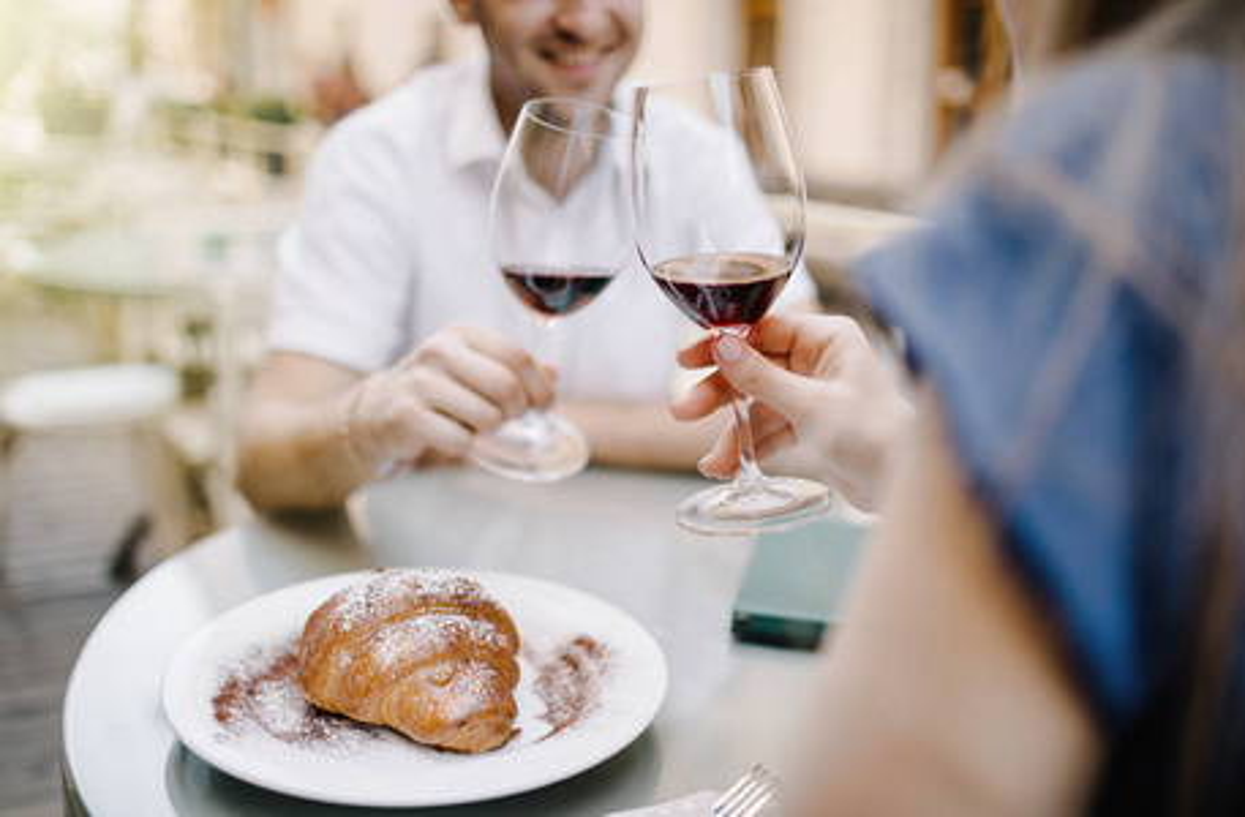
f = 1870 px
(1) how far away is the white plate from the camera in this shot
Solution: 35.4 in.
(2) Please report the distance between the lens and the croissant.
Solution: 35.8 in.
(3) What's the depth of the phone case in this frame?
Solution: 42.4 in.
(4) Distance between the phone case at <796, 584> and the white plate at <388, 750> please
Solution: 11.2 in.
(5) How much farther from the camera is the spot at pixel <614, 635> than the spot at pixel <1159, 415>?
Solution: 15.1 in.
